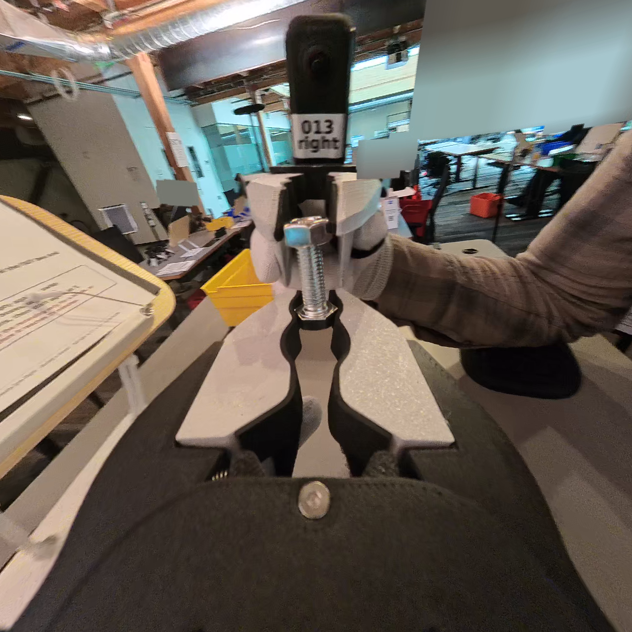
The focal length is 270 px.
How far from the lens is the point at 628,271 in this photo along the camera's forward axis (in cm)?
25.8

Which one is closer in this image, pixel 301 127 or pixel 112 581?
pixel 112 581

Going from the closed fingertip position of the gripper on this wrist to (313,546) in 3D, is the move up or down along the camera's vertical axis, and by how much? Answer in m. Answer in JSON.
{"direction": "down", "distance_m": 0.048}

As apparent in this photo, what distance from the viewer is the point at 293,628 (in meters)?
0.036

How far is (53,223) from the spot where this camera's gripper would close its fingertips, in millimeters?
370

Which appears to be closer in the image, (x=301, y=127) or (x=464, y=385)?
(x=301, y=127)

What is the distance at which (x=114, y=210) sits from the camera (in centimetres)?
300.8

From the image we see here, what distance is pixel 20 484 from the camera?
1.629 metres

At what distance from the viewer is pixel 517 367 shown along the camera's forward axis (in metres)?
0.334

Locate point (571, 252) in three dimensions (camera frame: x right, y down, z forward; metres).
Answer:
(0.270, -0.066, 0.280)

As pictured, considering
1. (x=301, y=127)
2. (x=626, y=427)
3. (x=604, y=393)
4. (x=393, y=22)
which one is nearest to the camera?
(x=301, y=127)

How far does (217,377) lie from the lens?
0.079 m

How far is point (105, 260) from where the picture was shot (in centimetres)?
32.2

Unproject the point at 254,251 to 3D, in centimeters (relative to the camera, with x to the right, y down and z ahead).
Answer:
(-4.0, -4.2, 17.5)

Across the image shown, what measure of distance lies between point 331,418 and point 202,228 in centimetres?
416.8

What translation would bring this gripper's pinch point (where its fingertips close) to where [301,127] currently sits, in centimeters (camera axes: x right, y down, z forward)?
(-1.1, -13.2, 5.8)

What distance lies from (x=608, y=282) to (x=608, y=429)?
152mm

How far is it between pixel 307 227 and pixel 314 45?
16.1 centimetres

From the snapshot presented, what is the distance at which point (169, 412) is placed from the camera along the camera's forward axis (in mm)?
69

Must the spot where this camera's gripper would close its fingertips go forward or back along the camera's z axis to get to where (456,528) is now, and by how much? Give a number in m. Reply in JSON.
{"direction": "back", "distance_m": 0.097}

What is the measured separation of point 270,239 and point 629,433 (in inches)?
15.80

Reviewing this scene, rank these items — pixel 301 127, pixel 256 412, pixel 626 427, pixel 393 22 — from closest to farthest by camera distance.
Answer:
pixel 256 412 → pixel 301 127 → pixel 626 427 → pixel 393 22

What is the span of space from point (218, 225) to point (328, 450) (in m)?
3.610

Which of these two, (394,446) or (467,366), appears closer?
(394,446)

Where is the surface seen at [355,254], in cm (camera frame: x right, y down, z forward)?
(2.9, -4.5, 19.5)

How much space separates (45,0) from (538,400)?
194.93 inches

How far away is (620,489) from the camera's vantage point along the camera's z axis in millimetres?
231
